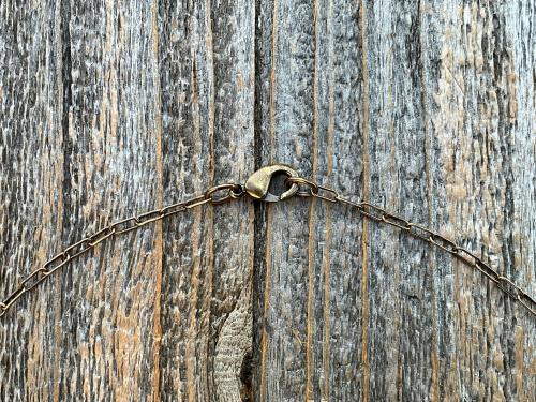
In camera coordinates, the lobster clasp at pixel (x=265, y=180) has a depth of 0.282 m.
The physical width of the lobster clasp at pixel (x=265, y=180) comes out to 0.008 m.
